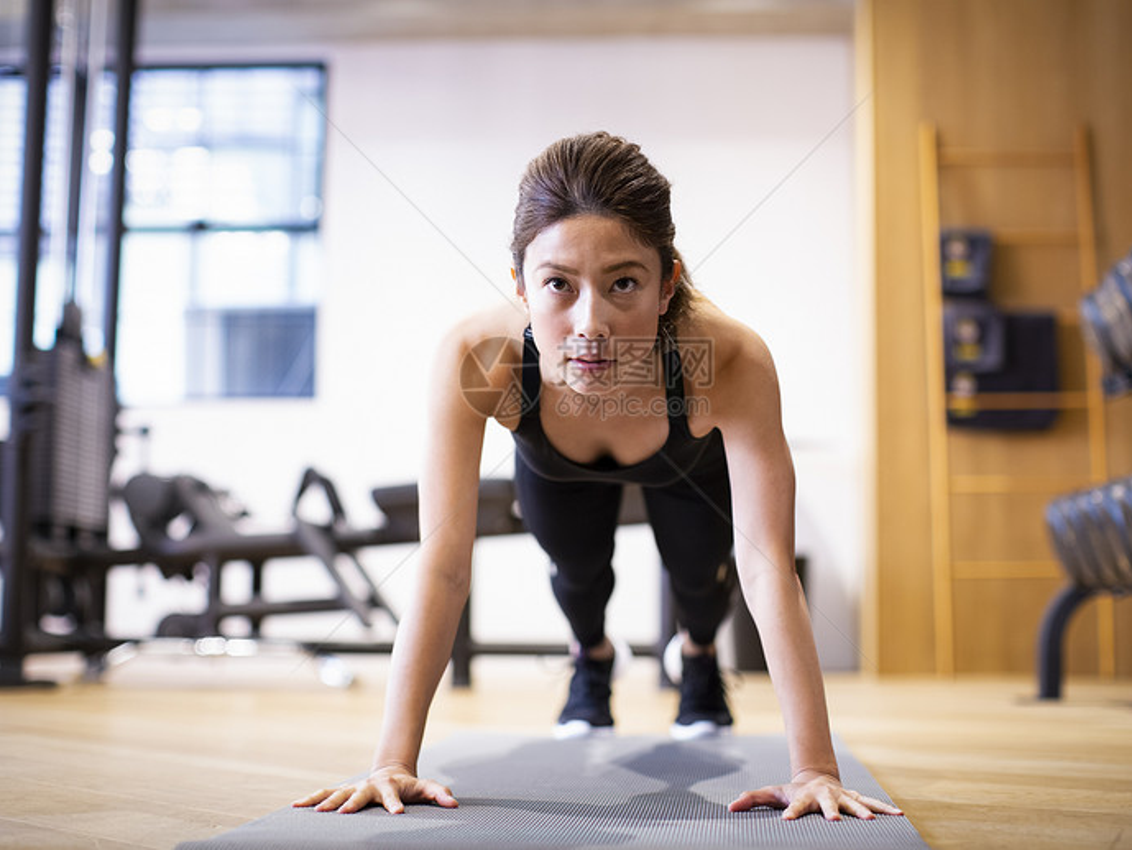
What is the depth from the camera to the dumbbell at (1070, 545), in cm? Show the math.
Edge pixels: (1059, 498), (1090, 589)
Physical span parallel to the image plane ≈ 26.4 cm
Span in the image = √((1090 - 1059)² + (589 - 498)²) = 96 px
Focal length ≈ 1230 px
Distance = focal length × physical span / span in the image = 1230 × 26.4 / 96 = 338.2 cm
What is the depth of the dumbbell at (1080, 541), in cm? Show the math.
Edge pixels: (1068, 495), (1092, 588)
Physical span parallel to the image plane ≈ 25.3 cm
Span in the image = √((1092 - 1068)² + (588 - 495)²) = 96 px
Distance = focal length × physical span / span in the image = 1230 × 25.3 / 96 = 324.2 cm
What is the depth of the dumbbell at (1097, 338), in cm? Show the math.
Edge pixels: (1083, 297), (1111, 373)
Physical span parallel to the image plane ≈ 22.4 cm
Span in the image = √((1111 - 1083)² + (373 - 297)²) = 81 px
Distance = focal length × physical span / span in the image = 1230 × 22.4 / 81 = 340.1 cm
